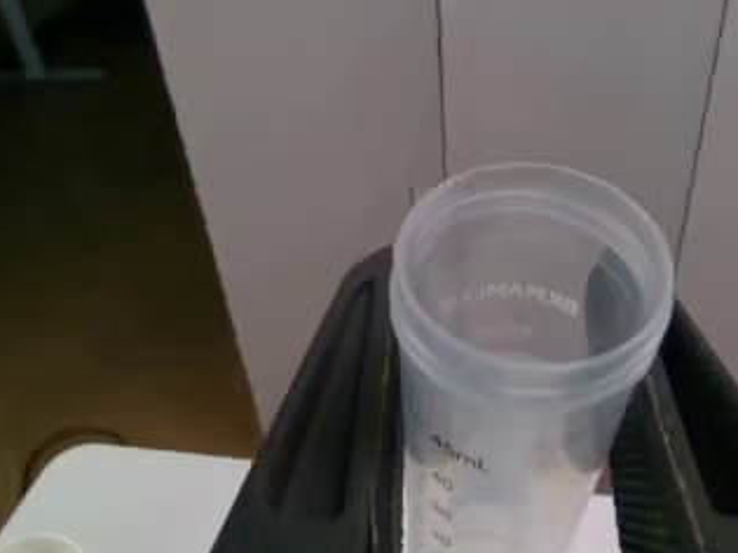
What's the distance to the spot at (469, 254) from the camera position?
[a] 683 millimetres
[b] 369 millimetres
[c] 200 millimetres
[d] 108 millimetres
[d]
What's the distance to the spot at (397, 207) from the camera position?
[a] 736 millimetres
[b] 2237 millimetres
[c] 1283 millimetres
[c]
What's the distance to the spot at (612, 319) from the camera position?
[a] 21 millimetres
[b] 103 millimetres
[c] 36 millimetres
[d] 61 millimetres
[b]
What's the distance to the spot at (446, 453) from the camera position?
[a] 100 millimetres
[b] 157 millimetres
[a]
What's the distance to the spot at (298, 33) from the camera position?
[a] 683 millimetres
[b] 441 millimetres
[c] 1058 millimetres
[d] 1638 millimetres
[c]
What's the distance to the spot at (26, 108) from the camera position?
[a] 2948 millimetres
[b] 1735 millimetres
[a]
